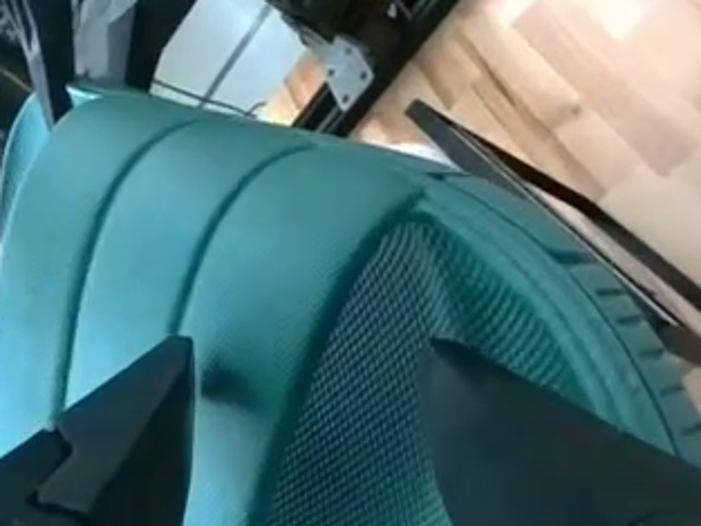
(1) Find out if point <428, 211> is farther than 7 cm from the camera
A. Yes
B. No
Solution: A
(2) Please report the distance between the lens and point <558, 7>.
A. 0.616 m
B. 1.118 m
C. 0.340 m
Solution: A
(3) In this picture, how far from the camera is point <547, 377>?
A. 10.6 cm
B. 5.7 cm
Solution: A
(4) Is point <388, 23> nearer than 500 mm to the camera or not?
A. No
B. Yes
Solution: A
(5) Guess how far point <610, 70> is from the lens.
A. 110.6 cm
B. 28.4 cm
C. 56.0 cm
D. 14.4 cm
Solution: C
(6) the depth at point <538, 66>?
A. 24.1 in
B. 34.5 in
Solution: A
